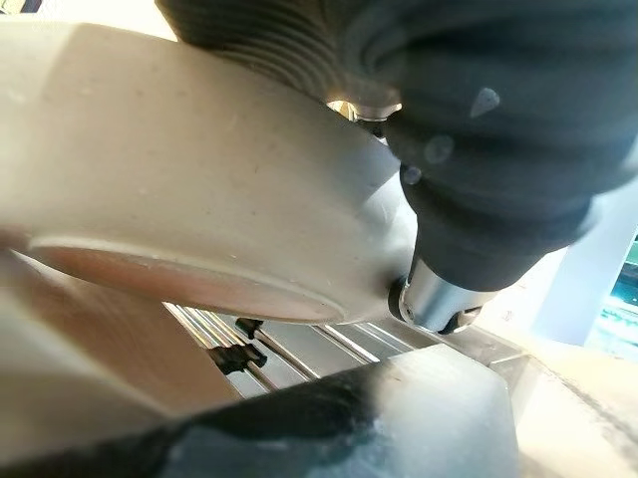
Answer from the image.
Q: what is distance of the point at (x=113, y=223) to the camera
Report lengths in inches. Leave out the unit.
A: 2.9
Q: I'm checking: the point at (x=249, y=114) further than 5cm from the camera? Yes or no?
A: yes
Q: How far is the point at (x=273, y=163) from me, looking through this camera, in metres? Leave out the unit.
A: 0.076
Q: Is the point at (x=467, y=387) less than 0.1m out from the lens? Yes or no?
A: no
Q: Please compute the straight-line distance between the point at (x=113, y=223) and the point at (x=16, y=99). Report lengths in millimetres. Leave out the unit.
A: 30
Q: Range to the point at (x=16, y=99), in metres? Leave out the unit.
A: 0.064
